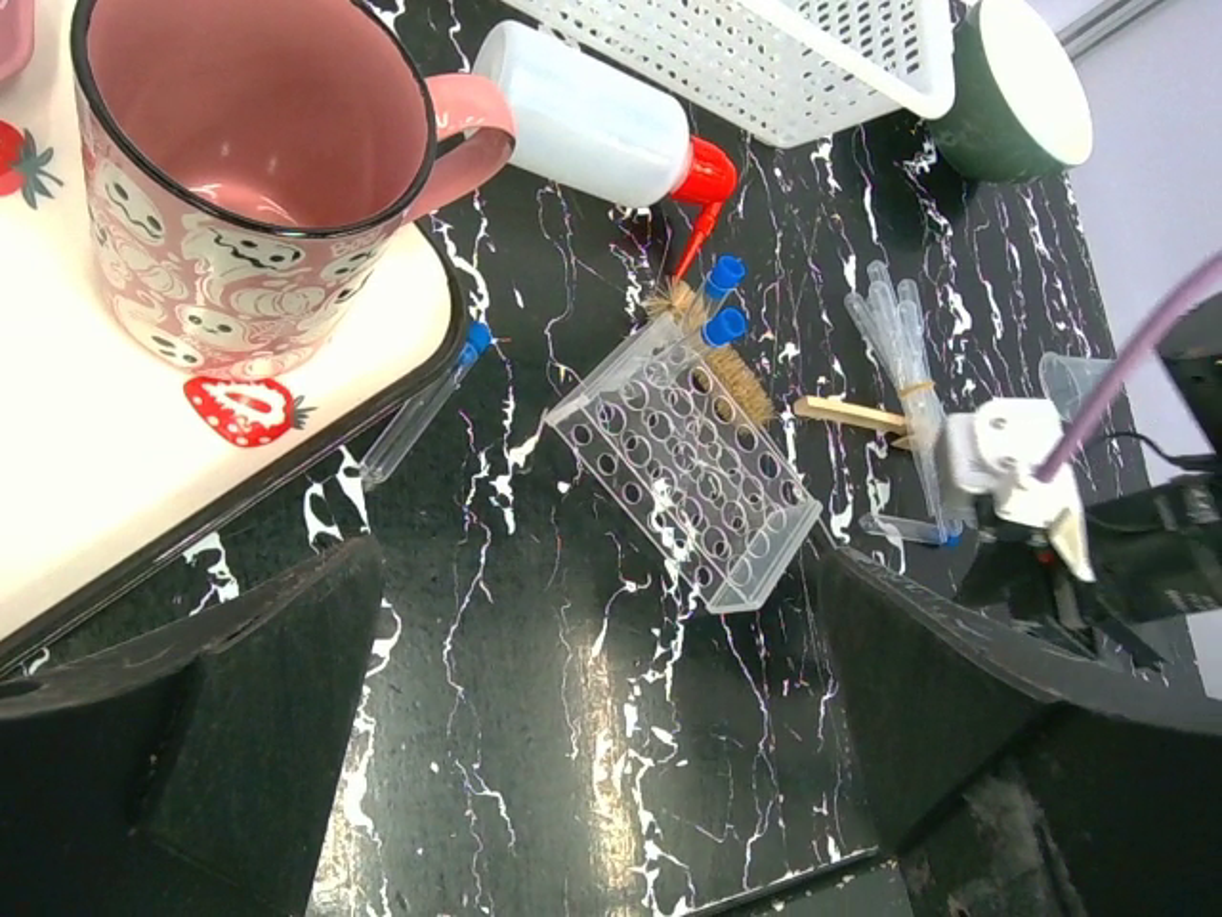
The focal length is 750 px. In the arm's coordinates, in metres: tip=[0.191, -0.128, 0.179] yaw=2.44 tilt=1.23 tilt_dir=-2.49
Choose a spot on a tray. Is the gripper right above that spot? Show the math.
Tray: pixel (115, 488)
Going straight down, the gripper lands at: (374, 625)
Gap right in the picture ≈ -0.093 m
Gap up in the picture ≈ 0.039 m
Picture right, in the arm's axes = (cos(yaw), sin(yaw)) = (cos(2.44), sin(2.44)) = (-0.764, 0.645)
Picture up, in the arm's axes = (-sin(yaw), cos(yaw)) = (-0.645, -0.764)
Move = gap right × picture right + gap up × picture up = -0.093 × (-0.764, 0.645) + 0.039 × (-0.645, -0.764) = (0.046, -0.090) m
Target = tip + move = (0.191, -0.128) + (0.046, -0.090) = (0.237, -0.218) m
Length of the move = √(0.046² + (-0.090)²) = 0.101 m
Lined up (within 0.02 m)? 0.101 ≥ 0.02, so no
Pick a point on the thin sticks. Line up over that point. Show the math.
Thin sticks: pixel (850, 409)
Going straight down, the gripper lands at: (374, 625)
Gap right in the picture ≈ 0.273 m
Gap up in the picture ≈ 0.145 m
Picture right, in the arm's axes = (cos(yaw), sin(yaw)) = (cos(2.44), sin(2.44)) = (-0.764, 0.645)
Picture up, in the arm's axes = (-sin(yaw), cos(yaw)) = (-0.645, -0.764)
Move = gap right × picture right + gap up × picture up = 0.273 × (-0.764, 0.645) + 0.145 × (-0.645, -0.764) = (-0.302, 0.065) m
Target = tip + move = (0.191, -0.128) + (-0.302, 0.065) = (-0.111, -0.063) m
Length of the move = √((-0.302)² + 0.065²) = 0.309 m
Lined up before moving (within 0.02 m)? 0.309 ≥ 0.02, so no
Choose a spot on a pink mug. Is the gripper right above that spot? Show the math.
Pink mug: pixel (239, 182)
Going straight down, the gripper lands at: (374, 625)
Gap right in the picture ≈ -0.074 m
Gap up in the picture ≈ 0.153 m
Picture right, in the arm's axes = (cos(yaw), sin(yaw)) = (cos(2.44), sin(2.44)) = (-0.764, 0.645)
Picture up, in the arm's axes = (-sin(yaw), cos(yaw)) = (-0.645, -0.764)
Move = gap right × picture right + gap up × picture up = -0.074 × (-0.764, 0.645) + 0.153 × (-0.645, -0.764) = (-0.042, -0.165) m
Target = tip + move = (0.191, -0.128) + (-0.042, -0.165) = (0.149, -0.293) m
Length of the move = √((-0.042)² + (-0.165)²) = 0.170 m
Lined up (within 0.02 m)? 0.170 ≥ 0.02, so no
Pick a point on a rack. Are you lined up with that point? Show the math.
Rack: pixel (697, 488)
Going straight down, the gripper lands at: (374, 625)
Gap right in the picture ≈ 0.159 m
Gap up in the picture ≈ 0.080 m
Picture right, in the arm's axes = (cos(yaw), sin(yaw)) = (cos(2.44), sin(2.44)) = (-0.764, 0.645)
Picture up, in the arm's axes = (-sin(yaw), cos(yaw)) = (-0.645, -0.764)
Move = gap right × picture right + gap up × picture up = 0.159 × (-0.764, 0.645) + 0.080 × (-0.645, -0.764) = (-0.173, 0.041) m
Target = tip + move = (0.191, -0.128) + (-0.173, 0.041) = (0.018, -0.087) m
Length of the move = √((-0.173)² + 0.041²) = 0.178 m
Lined up (within 0.02 m)? 0.178 ≥ 0.02, so no
